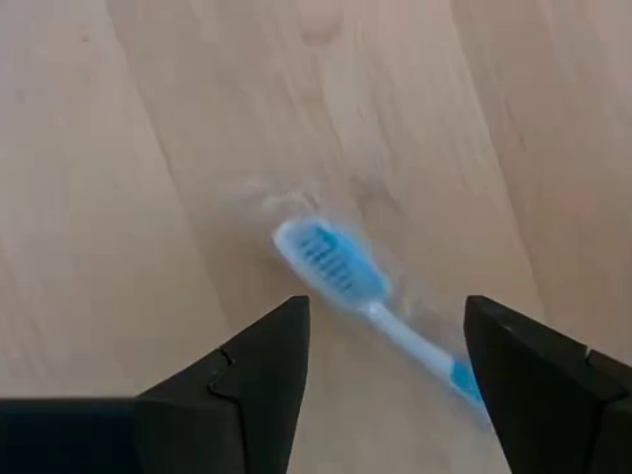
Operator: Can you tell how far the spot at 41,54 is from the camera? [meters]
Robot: 0.114
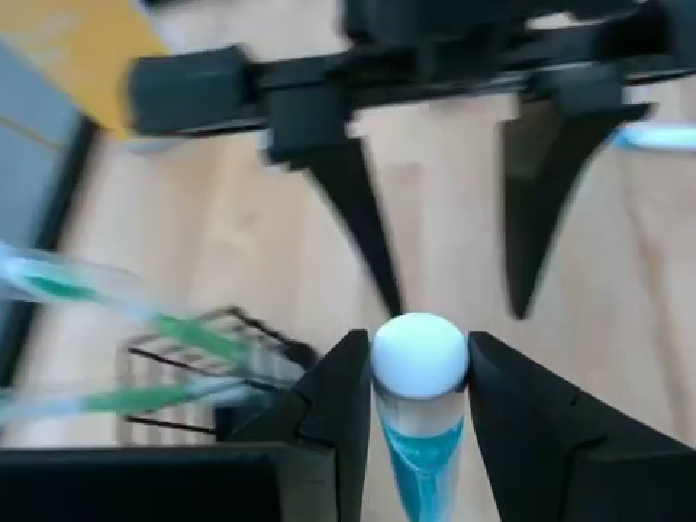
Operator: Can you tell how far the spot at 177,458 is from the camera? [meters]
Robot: 0.036
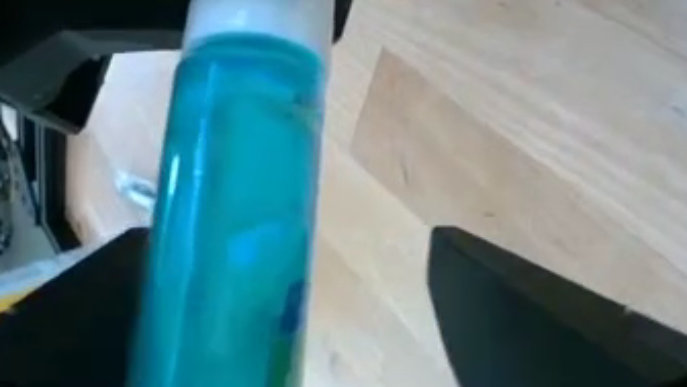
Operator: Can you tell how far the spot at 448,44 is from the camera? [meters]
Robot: 0.215
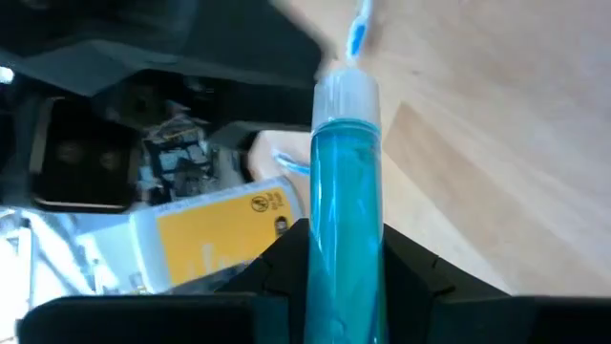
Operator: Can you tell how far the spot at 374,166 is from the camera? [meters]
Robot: 0.085
